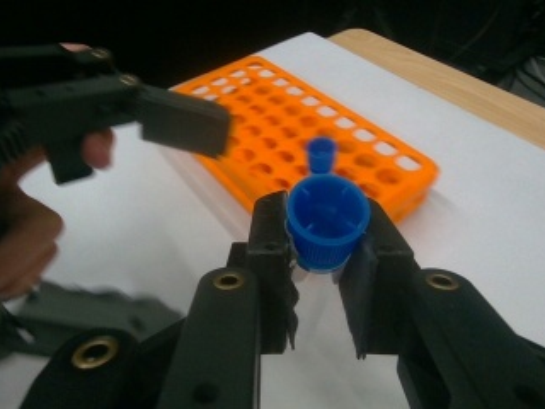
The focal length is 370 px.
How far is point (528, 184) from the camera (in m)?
0.319
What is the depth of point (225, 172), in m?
0.306
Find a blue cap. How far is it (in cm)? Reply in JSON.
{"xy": [329, 208], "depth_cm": 8.6}
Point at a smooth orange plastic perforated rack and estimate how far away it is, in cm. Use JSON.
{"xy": [283, 113], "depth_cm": 33.0}
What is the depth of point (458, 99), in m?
0.440
